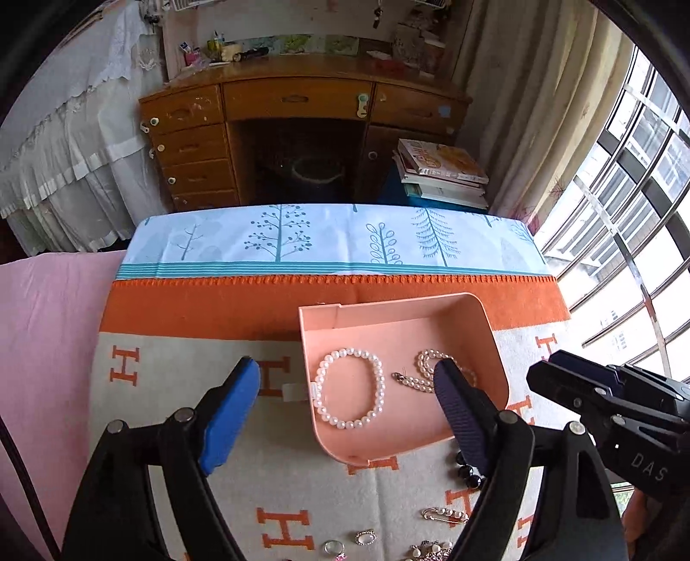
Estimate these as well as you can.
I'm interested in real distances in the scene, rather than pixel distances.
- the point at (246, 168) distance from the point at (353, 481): 1.16 meters
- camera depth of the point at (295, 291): 0.28 meters
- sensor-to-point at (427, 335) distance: 0.27 meters
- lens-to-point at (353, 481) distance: 0.19 meters
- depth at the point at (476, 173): 0.65 meters
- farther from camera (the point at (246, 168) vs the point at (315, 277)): the point at (246, 168)
